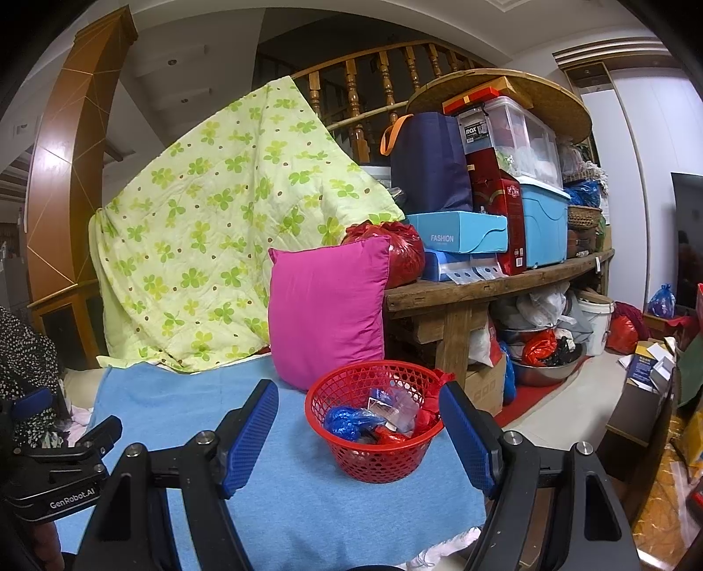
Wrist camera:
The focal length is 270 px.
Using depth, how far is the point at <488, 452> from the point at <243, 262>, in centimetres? 124.4
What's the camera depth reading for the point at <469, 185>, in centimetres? 76.1
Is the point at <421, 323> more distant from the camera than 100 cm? No
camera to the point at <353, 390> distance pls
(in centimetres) 53.4
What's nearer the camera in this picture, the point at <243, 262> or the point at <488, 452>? point at <488, 452>
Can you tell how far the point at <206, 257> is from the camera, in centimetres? 109.5
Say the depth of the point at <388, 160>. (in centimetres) 143.7
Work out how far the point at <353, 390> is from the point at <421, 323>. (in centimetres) 25.9
